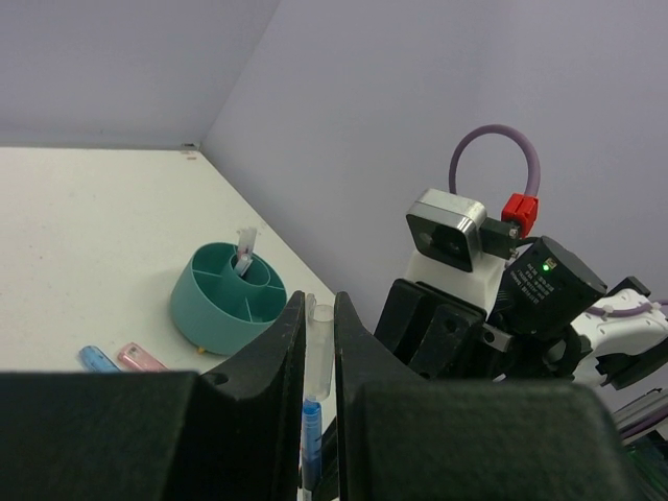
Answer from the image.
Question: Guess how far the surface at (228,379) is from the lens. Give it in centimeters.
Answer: It's 7 centimeters away.

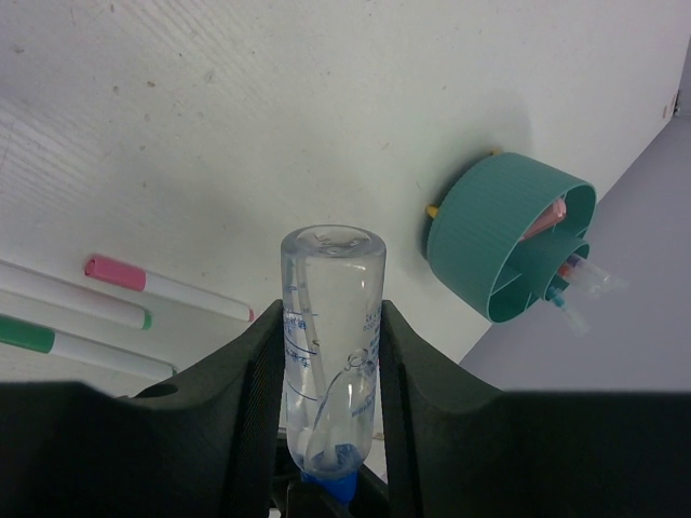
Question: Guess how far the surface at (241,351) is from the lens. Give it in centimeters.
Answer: It's 10 centimeters away.

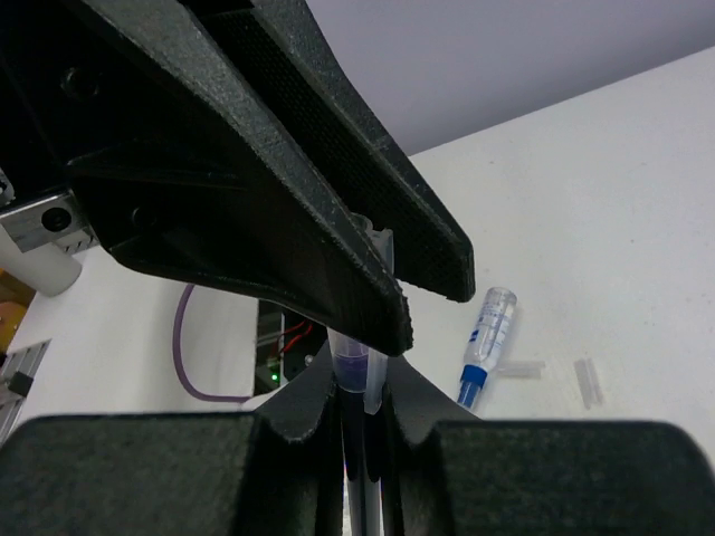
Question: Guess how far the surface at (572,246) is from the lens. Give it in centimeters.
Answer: It's 49 centimeters away.

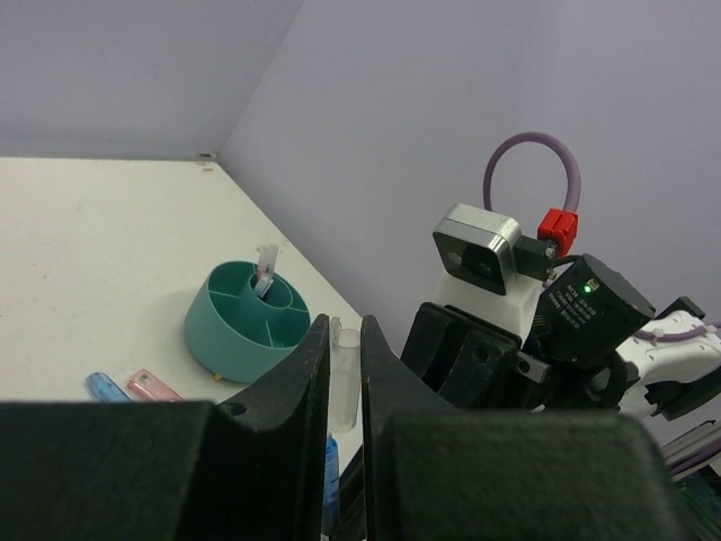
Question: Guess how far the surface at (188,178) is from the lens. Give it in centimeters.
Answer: It's 84 centimeters away.

